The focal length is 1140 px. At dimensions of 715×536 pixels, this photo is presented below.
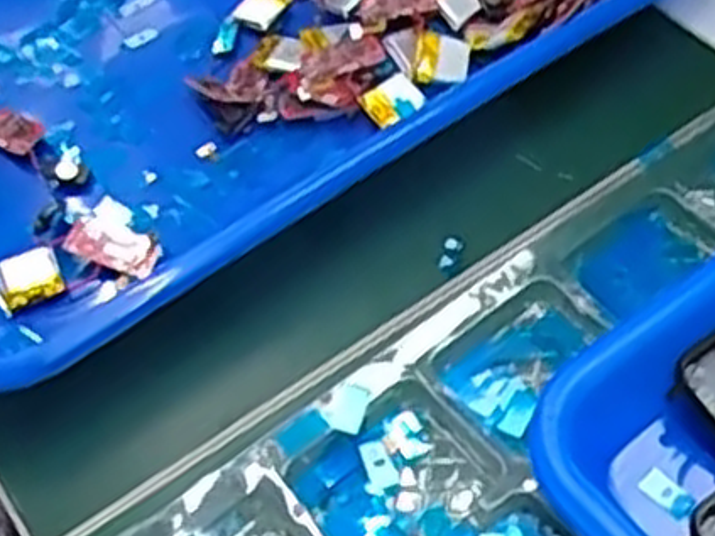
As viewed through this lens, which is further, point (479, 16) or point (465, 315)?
point (479, 16)

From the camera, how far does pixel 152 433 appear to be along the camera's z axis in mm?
375

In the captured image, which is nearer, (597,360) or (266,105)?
(597,360)

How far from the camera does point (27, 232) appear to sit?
0.391 metres

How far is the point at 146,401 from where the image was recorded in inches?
14.78

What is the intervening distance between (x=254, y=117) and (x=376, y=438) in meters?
0.139

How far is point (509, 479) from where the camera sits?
31.5 cm

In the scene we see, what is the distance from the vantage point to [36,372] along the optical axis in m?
0.342

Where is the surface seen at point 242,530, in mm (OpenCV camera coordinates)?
(-31, 72, 323)

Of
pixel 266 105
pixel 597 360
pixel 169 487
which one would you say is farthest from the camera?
pixel 266 105

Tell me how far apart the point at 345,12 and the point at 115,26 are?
0.096m

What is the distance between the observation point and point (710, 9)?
44.1 centimetres

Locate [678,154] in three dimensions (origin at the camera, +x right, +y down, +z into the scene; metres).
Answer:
(0.112, -0.039, 0.386)

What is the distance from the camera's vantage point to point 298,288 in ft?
1.287

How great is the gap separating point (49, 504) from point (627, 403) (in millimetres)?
179

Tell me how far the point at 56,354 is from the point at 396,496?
10.8cm

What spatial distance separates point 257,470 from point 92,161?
0.152 metres

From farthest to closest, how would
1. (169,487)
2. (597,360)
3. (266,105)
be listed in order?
(266,105), (169,487), (597,360)

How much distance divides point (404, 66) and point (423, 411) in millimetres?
137

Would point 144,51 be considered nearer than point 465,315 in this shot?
No

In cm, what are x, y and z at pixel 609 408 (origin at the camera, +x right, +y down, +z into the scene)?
(6.6, 3.7, 29.7)

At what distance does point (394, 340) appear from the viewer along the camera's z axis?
346 mm

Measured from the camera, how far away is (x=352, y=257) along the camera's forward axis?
15.48 inches
